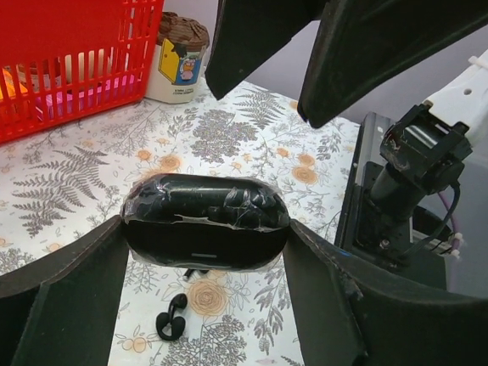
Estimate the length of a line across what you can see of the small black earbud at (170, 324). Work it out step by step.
True span ≈ 3.6 cm
Edge pixels: (169, 340), (172, 298)
Apparent span = √((172 − 169)² + (340 − 298)²) = 42 px
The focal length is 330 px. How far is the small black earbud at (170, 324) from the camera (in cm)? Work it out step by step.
Distance = focal length × true span ÷ apparent span = 330 × 3.6 ÷ 42 = 28.3 cm
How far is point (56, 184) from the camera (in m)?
0.405
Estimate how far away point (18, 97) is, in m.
0.406
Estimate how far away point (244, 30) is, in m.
0.184
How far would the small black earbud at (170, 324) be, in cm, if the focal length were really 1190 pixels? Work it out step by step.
Distance = focal length × true span ÷ apparent span = 1190 × 3.6 ÷ 42 = 102.0 cm
